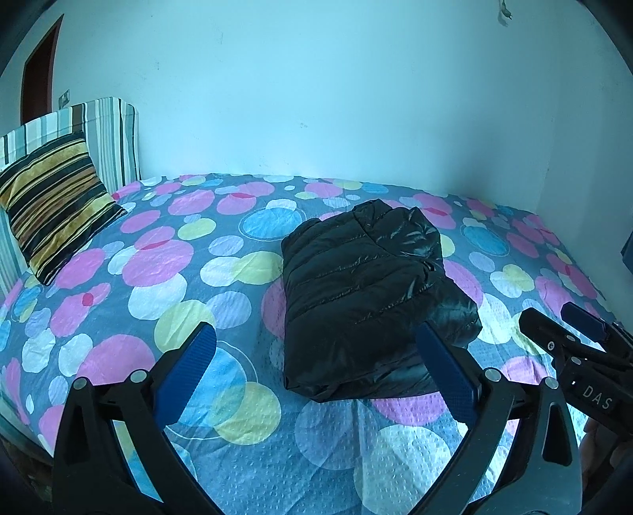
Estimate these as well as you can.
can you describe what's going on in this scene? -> a folded black quilted puffer item is lying on a bed with a colorful dotted cover, and a striped pillow leans at the left. dark gripper jaws with blue pads reach in from the bottom of the view. behind the bed is a plain pale wall, with part of a brown door frame at the upper left.
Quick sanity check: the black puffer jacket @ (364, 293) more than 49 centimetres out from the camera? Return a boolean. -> false
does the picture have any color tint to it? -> yeah, a cool bluish tint
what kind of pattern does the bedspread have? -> it's covered in overlapping circles in pink, white, yellow-green and blue on a blue background.
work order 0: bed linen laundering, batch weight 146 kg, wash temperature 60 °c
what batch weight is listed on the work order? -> the batch weight is listed as 146 kg.
